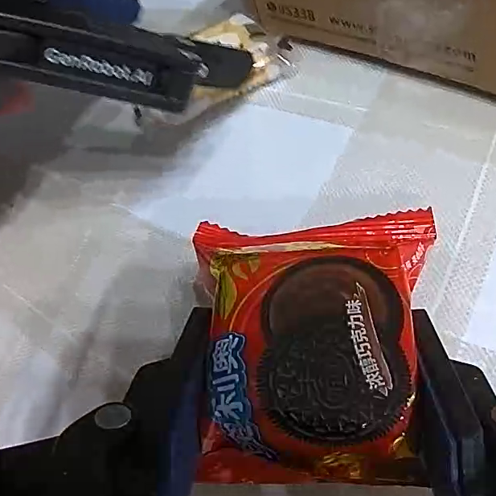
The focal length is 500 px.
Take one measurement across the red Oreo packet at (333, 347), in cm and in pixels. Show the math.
Real span ~ 4.2 cm
Opposite edges: (210, 349), (414, 346)
Span in pixels = sqrt((414 - 210)**2 + (349 - 346)**2) = 204 px
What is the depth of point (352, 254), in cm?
11.0
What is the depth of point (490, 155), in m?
0.181
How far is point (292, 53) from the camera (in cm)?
24.0
